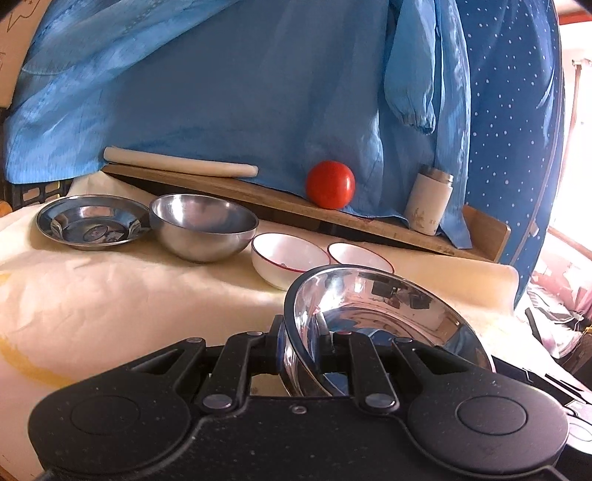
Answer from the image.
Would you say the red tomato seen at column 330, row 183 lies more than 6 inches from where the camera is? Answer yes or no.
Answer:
yes
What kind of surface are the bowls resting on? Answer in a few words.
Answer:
A cream-coloured sheet
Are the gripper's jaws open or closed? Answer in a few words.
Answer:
Open
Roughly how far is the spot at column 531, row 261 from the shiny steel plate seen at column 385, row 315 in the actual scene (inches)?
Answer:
22.0
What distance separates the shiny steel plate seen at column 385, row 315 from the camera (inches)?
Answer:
8.0
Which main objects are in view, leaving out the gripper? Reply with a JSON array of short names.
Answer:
["metal dish", "metal bowl", "white bowl with red rim", "white bowl with red rim", "large shiny metal bowl", "pale wooden stick", "red ball-like object", "pale flask", "wooden board", "blue cloth"]
